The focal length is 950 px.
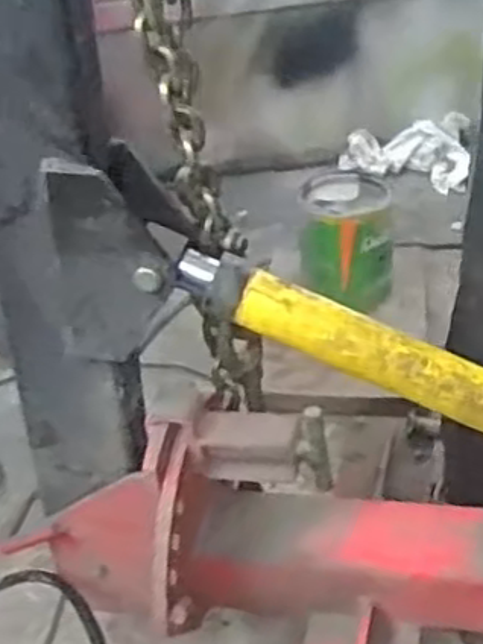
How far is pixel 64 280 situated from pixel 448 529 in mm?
506

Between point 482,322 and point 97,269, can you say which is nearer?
point 97,269

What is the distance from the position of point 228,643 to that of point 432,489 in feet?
0.999

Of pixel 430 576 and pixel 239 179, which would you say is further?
pixel 239 179

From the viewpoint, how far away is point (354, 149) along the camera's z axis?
2.105m

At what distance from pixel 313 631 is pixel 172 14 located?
2.073 feet

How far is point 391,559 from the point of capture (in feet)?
3.274

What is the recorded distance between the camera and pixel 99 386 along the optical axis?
3.024 ft

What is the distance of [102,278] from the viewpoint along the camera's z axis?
82.8 centimetres

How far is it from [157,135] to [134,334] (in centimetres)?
18.6

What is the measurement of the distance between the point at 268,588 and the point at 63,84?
530mm

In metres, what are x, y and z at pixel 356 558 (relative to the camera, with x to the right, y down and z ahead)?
(0.119, 0.243, 0.991)

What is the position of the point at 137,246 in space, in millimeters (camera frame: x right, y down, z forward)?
(-90, -66, 833)

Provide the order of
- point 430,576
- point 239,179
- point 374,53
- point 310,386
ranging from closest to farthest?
point 430,576
point 310,386
point 239,179
point 374,53

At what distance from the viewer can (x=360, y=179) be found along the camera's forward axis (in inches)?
64.89

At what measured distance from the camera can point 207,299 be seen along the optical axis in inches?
32.88

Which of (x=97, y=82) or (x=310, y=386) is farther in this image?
(x=310, y=386)

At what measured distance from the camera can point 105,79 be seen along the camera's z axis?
2.653 feet

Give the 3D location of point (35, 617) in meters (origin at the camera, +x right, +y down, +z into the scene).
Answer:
(-0.236, 0.339, 1.130)

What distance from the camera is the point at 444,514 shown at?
1051 millimetres

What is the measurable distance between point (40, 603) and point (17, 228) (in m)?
0.487

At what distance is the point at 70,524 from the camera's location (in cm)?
103.3

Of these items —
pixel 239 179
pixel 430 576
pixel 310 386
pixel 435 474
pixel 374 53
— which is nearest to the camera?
pixel 430 576
